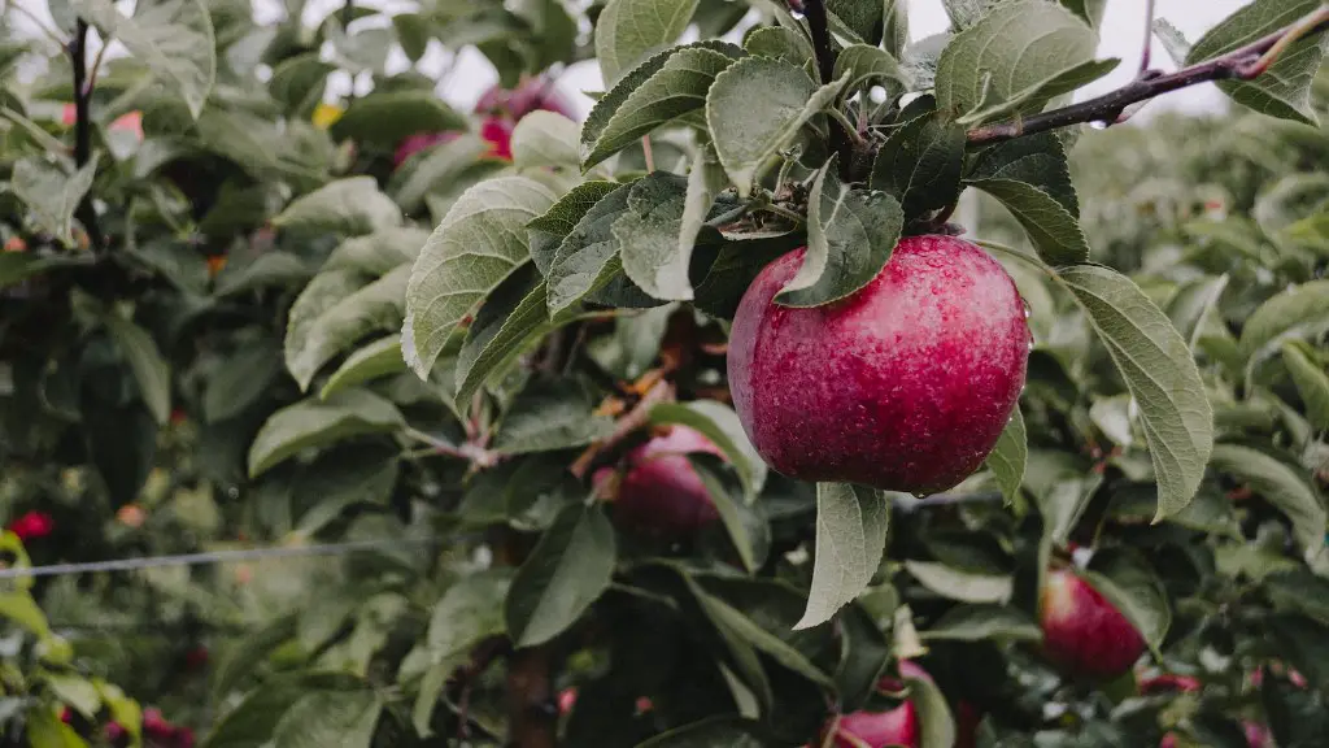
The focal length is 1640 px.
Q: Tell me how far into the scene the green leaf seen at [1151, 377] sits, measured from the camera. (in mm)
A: 483 mm
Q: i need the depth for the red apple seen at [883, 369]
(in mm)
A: 458 mm
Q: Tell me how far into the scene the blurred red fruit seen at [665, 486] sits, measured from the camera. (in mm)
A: 725 mm
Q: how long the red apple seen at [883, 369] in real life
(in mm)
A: 86 mm
